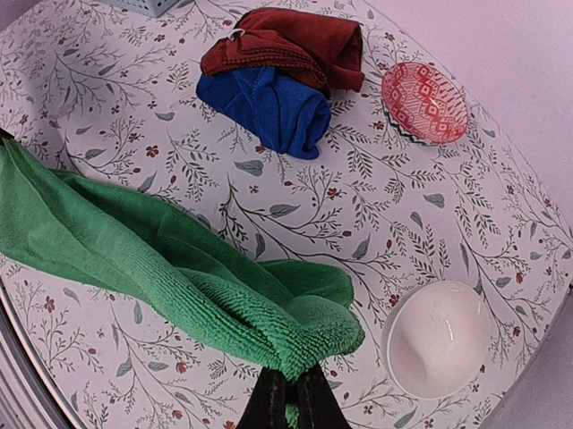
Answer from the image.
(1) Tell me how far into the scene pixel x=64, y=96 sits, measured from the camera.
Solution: 34.5 centimeters
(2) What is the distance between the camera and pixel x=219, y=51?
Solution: 28.4 centimeters
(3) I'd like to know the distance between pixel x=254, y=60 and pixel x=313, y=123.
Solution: 8.9 centimeters
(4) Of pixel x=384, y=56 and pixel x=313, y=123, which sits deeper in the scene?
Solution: pixel x=384, y=56
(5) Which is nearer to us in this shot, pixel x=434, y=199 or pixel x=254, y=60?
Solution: pixel x=254, y=60
